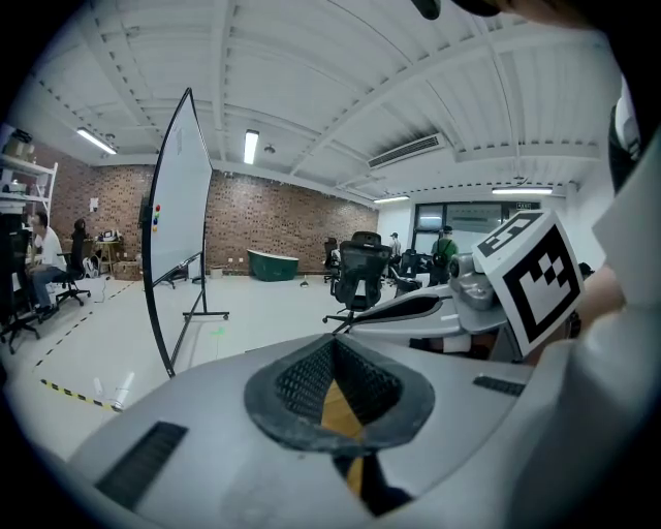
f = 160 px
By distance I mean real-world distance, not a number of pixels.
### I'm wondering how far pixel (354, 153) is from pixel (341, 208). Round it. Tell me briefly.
My estimate is 7 feet.

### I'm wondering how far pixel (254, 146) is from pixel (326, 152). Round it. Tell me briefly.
My estimate is 5 feet.

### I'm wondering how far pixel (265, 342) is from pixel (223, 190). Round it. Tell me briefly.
My estimate is 12 feet.

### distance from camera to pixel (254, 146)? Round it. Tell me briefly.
Roughly 7 feet.

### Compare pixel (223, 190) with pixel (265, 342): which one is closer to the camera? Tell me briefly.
Pixel (265, 342).

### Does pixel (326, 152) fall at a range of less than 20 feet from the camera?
yes

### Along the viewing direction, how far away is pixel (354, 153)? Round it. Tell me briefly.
Approximately 9 feet.

